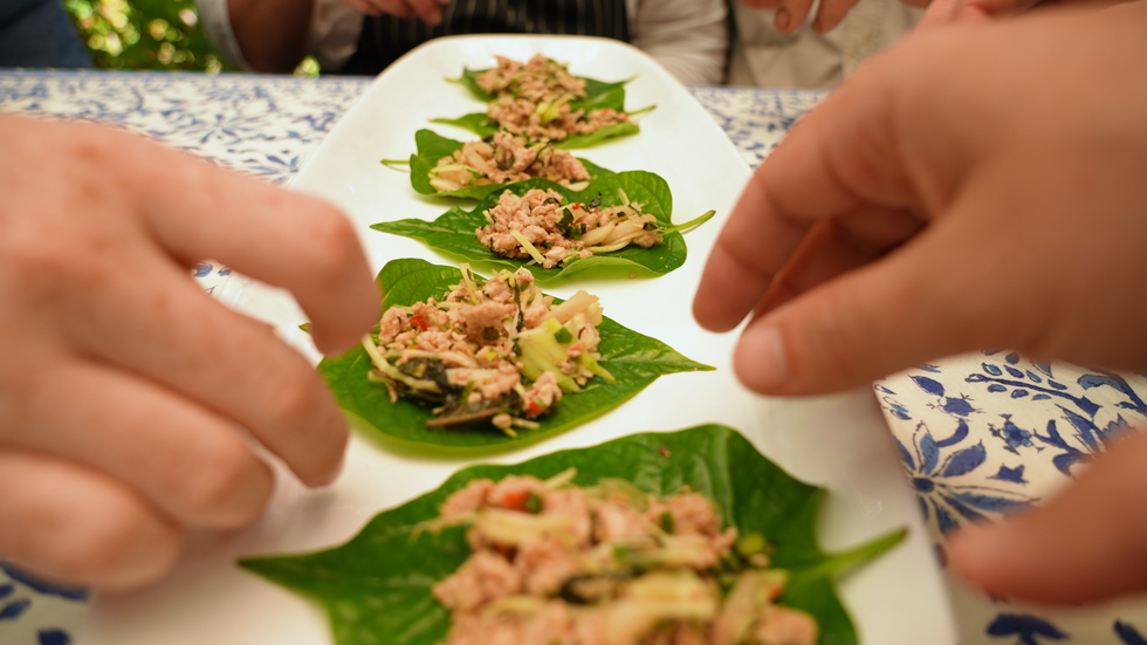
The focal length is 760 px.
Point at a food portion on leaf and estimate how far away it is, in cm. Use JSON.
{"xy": [487, 359], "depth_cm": 19.9}
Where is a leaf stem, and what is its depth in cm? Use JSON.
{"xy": [853, 556], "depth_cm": 14.3}
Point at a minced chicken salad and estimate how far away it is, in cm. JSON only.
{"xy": [489, 351], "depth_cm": 20.1}
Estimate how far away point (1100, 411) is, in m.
0.209
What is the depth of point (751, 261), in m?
0.180
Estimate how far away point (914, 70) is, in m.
0.126
